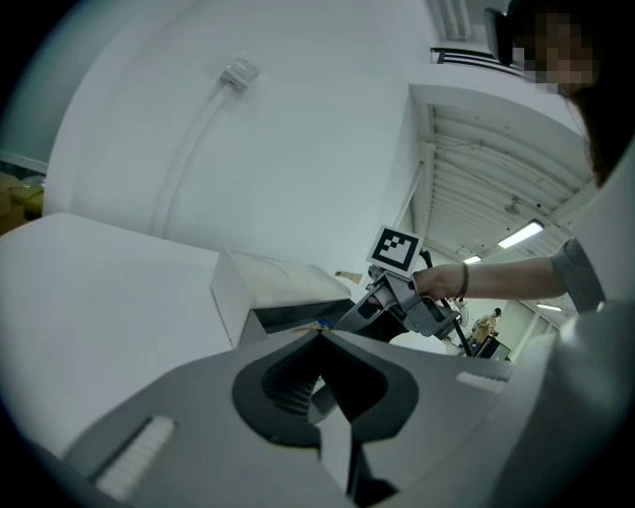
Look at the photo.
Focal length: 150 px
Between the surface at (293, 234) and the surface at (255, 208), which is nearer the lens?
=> The closer one is the surface at (255, 208).
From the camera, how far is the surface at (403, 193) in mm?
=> That's 1673 mm.
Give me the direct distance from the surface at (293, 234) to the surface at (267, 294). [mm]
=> Just about 533 mm.
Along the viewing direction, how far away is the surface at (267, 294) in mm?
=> I'd say 188 mm.
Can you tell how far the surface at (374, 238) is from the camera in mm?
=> The surface at (374, 238) sits about 1511 mm away.
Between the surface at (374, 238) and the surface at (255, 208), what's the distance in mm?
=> approx 1283 mm
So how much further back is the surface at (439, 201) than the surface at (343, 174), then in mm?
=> Estimated 1853 mm.
